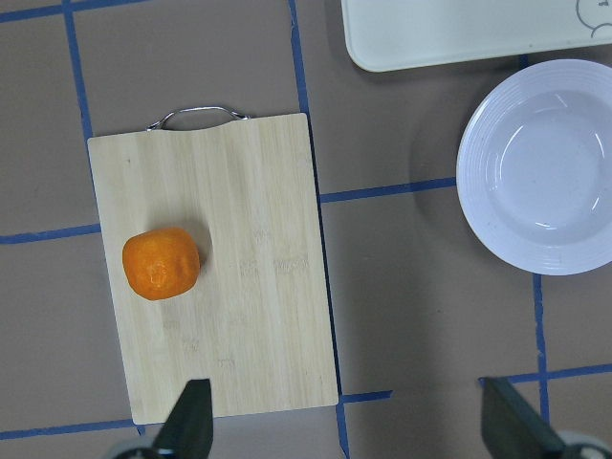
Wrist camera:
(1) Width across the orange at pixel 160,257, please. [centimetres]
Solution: I'd put it at 7.3 centimetres.
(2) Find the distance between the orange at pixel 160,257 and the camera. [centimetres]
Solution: About 43.2 centimetres from the camera.
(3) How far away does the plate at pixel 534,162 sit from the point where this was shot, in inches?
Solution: The camera is 19.0 inches from the plate at pixel 534,162.
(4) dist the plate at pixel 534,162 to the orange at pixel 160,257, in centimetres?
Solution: About 40.7 centimetres, straight-line.
